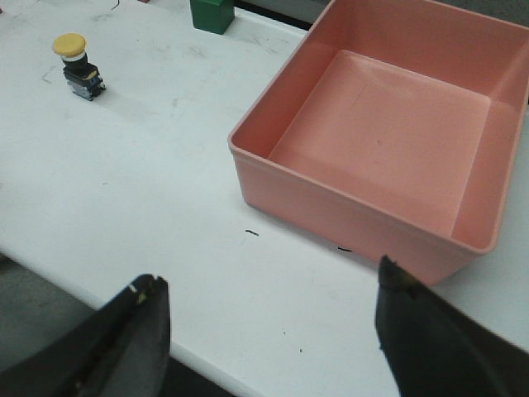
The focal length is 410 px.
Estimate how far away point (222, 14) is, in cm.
59.8
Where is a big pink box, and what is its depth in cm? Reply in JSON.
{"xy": [364, 141], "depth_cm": 50.0}
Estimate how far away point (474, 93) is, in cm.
54.8
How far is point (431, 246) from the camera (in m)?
0.337
